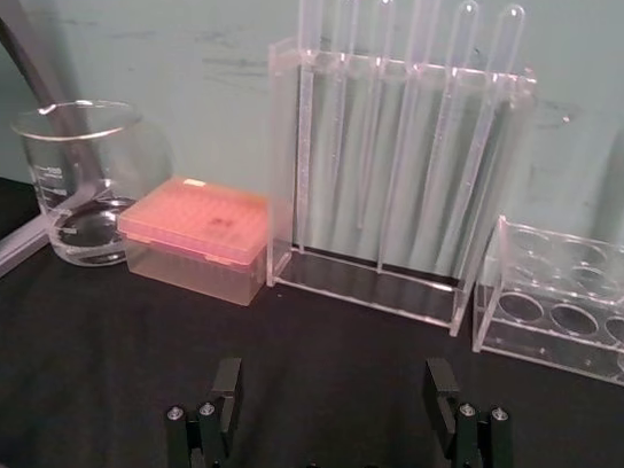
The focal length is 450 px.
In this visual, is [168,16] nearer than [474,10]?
No

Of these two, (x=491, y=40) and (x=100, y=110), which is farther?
(x=100, y=110)

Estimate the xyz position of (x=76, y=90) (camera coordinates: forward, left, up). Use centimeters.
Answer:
(41.8, 22.0, 13.5)

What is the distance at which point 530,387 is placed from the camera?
29.9cm

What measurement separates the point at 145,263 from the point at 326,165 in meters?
0.168

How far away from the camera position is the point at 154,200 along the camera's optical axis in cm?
37.7

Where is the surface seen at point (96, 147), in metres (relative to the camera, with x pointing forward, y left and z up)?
(0.330, 0.158, 0.064)

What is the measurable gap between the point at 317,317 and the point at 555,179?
0.204 metres

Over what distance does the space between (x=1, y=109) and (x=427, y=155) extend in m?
0.424

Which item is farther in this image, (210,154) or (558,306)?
(210,154)

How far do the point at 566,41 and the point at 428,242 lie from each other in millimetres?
176

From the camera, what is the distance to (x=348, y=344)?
1.063ft

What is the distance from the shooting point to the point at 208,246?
0.336 metres

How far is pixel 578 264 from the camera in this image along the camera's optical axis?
315 mm

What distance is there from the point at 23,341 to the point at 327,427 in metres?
0.215

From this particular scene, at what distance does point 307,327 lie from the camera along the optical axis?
336 millimetres

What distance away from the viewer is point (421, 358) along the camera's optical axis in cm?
31.7

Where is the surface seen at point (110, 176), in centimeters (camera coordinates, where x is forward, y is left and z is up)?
(35.0, 15.7, 4.5)

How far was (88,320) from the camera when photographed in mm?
328

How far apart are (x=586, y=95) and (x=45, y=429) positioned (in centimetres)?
39.1

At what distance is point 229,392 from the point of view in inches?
5.77
